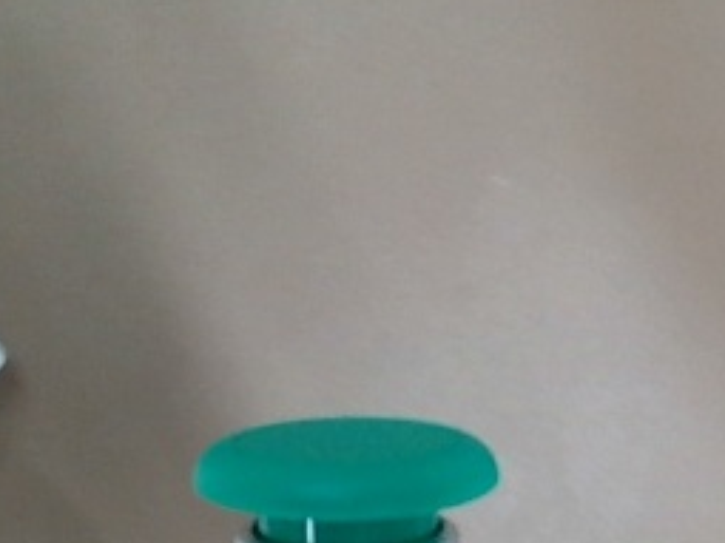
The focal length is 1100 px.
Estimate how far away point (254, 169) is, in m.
0.397
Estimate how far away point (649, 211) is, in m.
0.412
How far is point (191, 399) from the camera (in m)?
0.395
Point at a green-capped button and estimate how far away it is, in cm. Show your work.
Location: (328, 484)
Edge pixels: (197, 488), (490, 488)
Apparent size = 490 - 197 = 293 px
Physical size: about 3.9 cm
Distance from the camera = focal length * physical size / apparent size = 1100 * 3.9 / 293 = 14.6 cm
